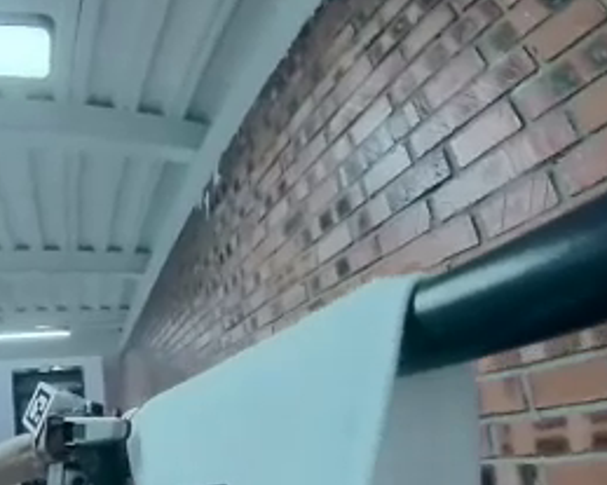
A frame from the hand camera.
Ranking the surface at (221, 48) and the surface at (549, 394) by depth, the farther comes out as the surface at (221, 48).
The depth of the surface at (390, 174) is 66 centimetres.
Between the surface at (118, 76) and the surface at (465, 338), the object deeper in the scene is the surface at (118, 76).
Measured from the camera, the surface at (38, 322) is 326 centimetres away.
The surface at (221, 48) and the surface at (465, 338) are 165 centimetres apart.
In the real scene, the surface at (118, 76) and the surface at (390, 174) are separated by 136 centimetres, point to point.
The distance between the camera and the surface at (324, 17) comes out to 88 centimetres.
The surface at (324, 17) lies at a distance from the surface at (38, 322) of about 409 centimetres.
